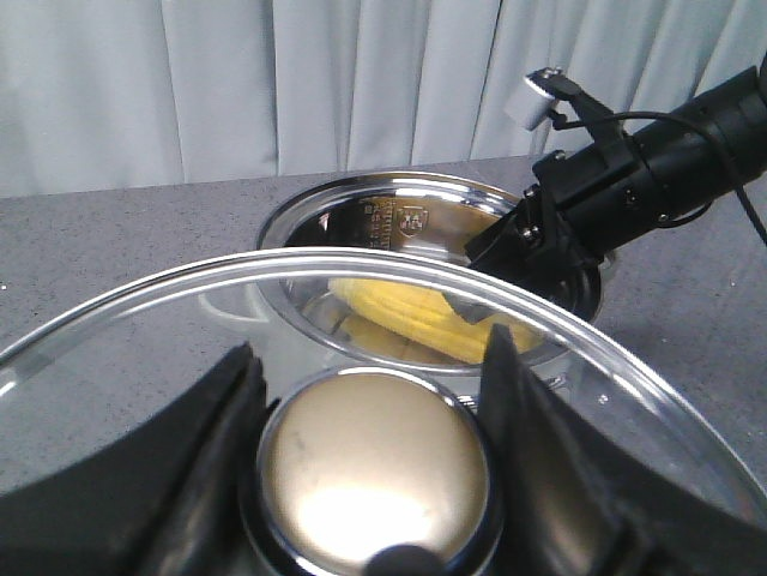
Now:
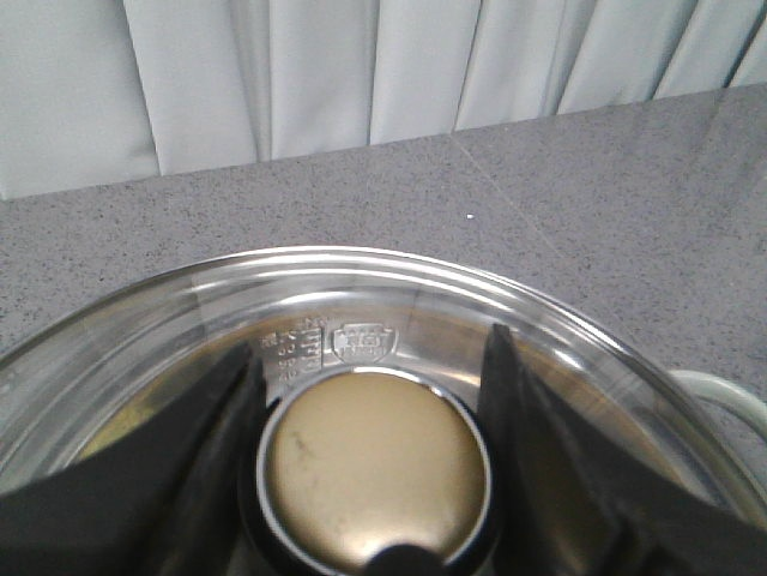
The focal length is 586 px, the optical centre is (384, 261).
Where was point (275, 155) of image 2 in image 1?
[349, 166]
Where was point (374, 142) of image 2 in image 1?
[414, 163]
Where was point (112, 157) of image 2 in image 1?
[251, 161]
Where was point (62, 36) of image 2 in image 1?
[239, 84]
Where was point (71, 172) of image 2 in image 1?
[226, 168]
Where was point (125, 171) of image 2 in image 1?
[257, 170]
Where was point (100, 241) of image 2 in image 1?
[246, 206]
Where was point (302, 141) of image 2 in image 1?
[367, 158]
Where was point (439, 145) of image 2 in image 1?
[458, 167]
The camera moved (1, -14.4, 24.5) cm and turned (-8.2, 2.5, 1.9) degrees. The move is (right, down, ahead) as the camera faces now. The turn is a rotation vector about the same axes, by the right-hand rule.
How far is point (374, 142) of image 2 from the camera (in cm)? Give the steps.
Match in image 1: (414, 163)
Lens distortion: small
With the camera's turn undone = (414, 163) rotated by (8.2, -2.5, -1.9) degrees = (384, 74)
Shift in y = 74 - 142 = -68 px
Pixels from centre = 74 - 261 = -187 px
Depth = (focal length · move down - pixels from centre · move ahead) / shift = (586 · (-14.4) - (-187) · 24.5) / (-68) = (-8438.4 - (-4581.5)) / (-68) = -3856.9 / (-68) = 56.7 cm
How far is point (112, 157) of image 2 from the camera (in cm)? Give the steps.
Match in image 1: (251, 161)
Lens distortion: small
With the camera's turn undone = (251, 161) rotated by (8.2, -2.5, -1.9) degrees = (214, 75)
Shift in x = 214 - 112 = 102 px
Pixels from centre = 214 - 384 = -170 px
Depth = (focal length · move right - pixels from centre · move ahead) / shift = (586 · 1 - (-170) · 24.5) / 102 = (586 - (-4165)) / 102 = 4751 / 102 = 46.6 cm
